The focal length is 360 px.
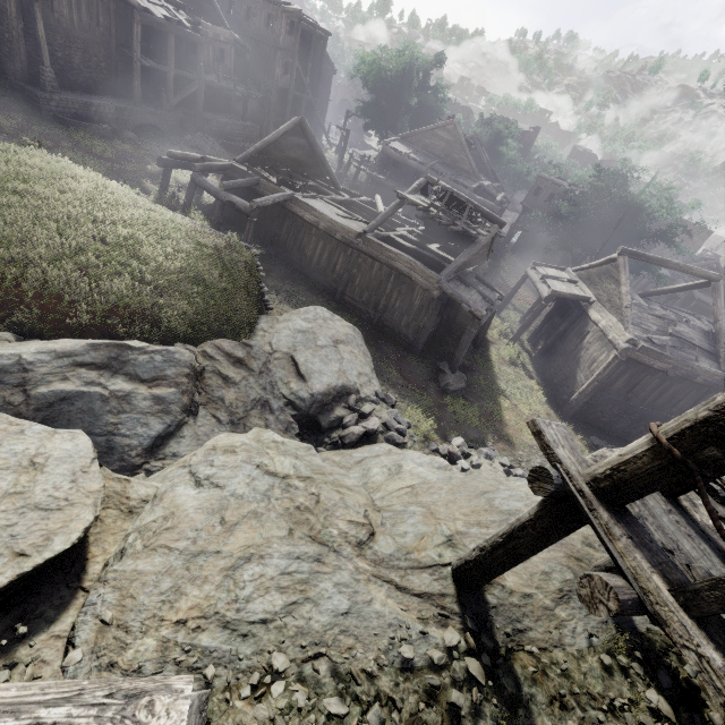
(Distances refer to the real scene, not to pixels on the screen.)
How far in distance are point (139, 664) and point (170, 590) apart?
0.65 meters

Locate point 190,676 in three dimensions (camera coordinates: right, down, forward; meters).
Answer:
(-0.54, 1.00, 1.15)

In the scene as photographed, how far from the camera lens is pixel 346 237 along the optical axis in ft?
58.5

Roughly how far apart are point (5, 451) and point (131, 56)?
94.8ft

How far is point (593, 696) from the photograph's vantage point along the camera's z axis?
4.41 meters

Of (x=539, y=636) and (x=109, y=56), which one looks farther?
(x=109, y=56)

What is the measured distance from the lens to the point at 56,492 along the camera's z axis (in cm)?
431

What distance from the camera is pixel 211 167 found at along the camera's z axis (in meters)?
19.2

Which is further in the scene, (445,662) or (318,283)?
(318,283)

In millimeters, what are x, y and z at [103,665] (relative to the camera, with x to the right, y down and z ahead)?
(-2496, 2923, 3496)

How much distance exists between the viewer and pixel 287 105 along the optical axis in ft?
117

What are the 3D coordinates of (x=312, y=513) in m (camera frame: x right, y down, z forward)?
(-0.72, 2.17, 5.20)

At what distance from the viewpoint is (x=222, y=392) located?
29.9ft

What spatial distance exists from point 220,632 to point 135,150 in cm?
2778

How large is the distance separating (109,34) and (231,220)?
1457 cm

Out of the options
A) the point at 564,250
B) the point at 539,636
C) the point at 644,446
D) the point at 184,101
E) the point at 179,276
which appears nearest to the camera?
the point at 644,446

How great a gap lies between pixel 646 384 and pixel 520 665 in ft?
58.2

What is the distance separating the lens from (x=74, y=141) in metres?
20.2

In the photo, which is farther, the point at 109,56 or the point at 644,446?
the point at 109,56

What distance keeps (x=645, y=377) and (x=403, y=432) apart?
13079 millimetres

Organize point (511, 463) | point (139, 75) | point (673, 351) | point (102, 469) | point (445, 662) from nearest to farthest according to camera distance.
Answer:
1. point (445, 662)
2. point (102, 469)
3. point (511, 463)
4. point (673, 351)
5. point (139, 75)

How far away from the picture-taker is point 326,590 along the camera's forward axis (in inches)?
177

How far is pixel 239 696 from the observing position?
3.47m
